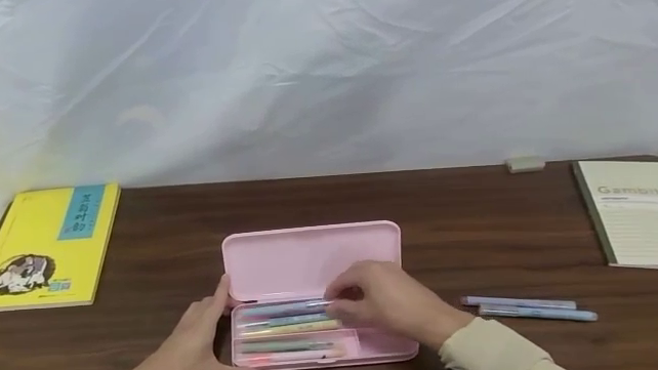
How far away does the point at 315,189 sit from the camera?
75.3cm

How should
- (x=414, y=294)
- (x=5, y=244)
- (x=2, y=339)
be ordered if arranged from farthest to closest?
1. (x=5, y=244)
2. (x=2, y=339)
3. (x=414, y=294)

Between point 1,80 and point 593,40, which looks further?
point 593,40

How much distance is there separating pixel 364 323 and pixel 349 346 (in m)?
0.049

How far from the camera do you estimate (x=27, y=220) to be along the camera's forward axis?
2.131 feet

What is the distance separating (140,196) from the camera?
740 mm

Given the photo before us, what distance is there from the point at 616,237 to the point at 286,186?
0.442 metres

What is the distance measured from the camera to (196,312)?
492 millimetres

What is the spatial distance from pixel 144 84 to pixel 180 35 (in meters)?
0.086

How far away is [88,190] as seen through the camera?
0.702m

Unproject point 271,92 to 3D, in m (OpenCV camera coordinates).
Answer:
(-0.073, -0.126, 0.614)

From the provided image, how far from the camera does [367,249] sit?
1.795 ft

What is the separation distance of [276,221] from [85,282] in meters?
0.277

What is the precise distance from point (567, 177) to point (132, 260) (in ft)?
2.068

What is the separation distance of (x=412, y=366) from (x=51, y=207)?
565mm

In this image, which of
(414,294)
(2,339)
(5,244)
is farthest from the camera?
(5,244)

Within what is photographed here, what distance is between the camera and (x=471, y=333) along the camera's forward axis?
0.402 meters

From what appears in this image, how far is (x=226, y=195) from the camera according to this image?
0.740m

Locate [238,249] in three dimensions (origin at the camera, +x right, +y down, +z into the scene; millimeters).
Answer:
(-103, 81, 531)

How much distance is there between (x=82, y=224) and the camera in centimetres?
64.3

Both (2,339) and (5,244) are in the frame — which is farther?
(5,244)

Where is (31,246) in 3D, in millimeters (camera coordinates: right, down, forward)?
(-415, 92, 609)
